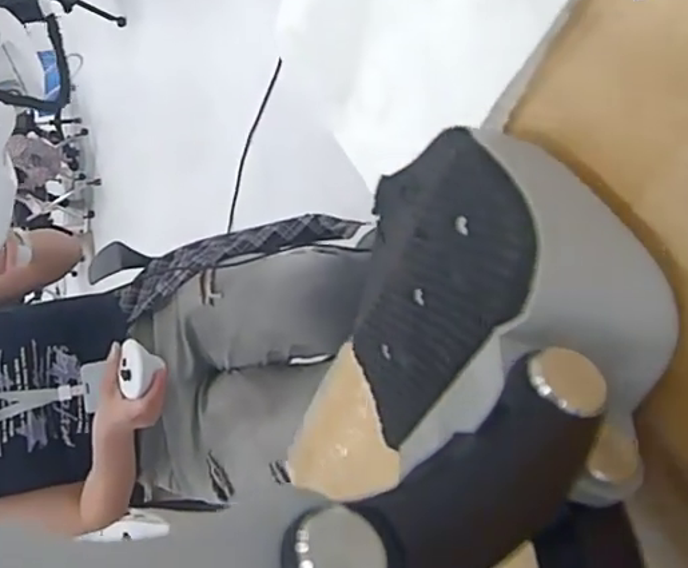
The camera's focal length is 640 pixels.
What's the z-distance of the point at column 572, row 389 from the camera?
7.8 cm.
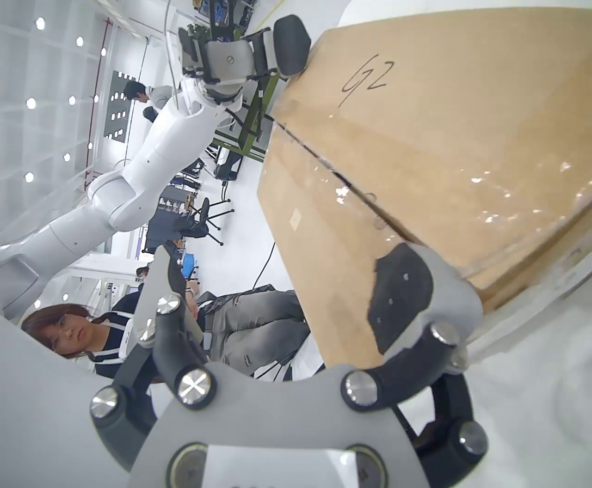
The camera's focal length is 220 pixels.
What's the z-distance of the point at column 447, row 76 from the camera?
10.6 cm.
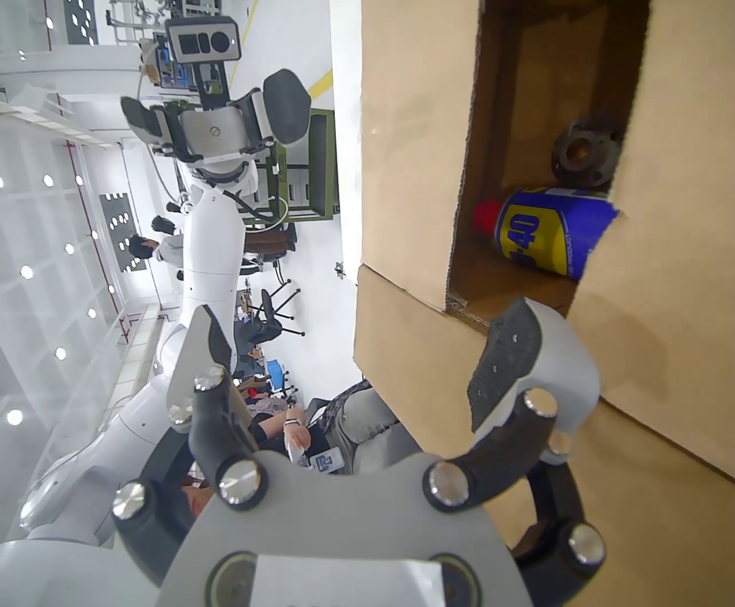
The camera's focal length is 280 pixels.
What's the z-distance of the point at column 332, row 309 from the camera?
247.7 cm.
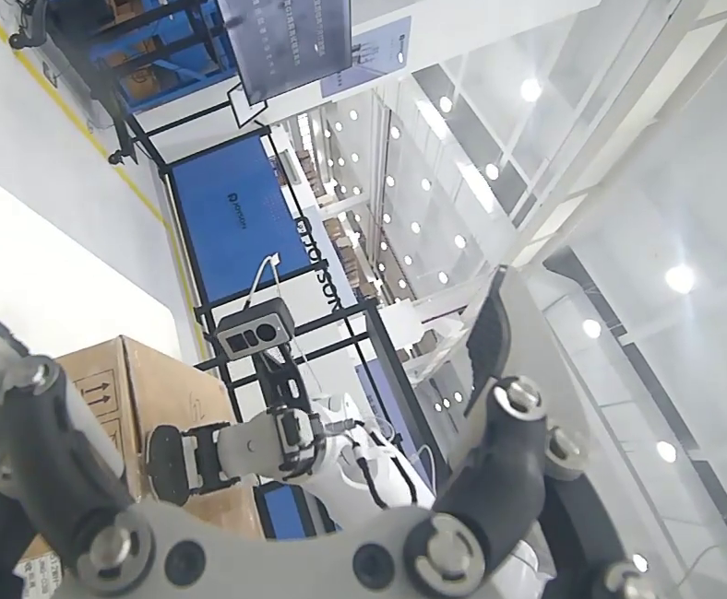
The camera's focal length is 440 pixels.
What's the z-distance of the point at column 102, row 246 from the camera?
215.8 cm.
